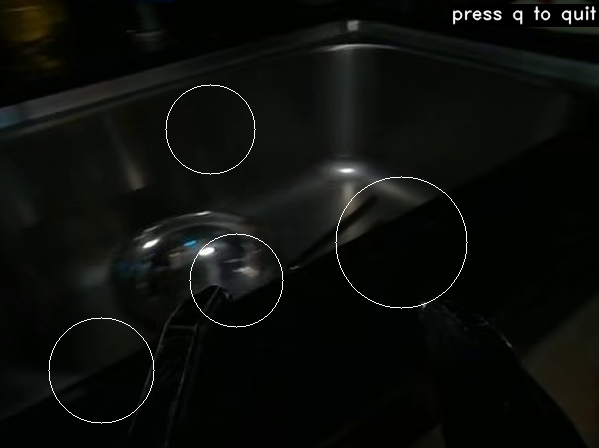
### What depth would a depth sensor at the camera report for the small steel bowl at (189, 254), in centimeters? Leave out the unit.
52.2

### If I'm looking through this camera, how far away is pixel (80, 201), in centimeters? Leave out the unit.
51.3

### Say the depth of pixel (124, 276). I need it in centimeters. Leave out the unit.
48.1

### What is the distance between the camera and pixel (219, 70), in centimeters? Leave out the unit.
56.2

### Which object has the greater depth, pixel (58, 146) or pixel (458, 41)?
pixel (458, 41)

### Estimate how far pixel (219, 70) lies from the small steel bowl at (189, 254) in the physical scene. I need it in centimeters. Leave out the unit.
21.6

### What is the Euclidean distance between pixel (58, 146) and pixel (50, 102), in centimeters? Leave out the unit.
4.3

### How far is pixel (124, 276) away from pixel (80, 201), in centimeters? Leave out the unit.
10.2

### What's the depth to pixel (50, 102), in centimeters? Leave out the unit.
47.9

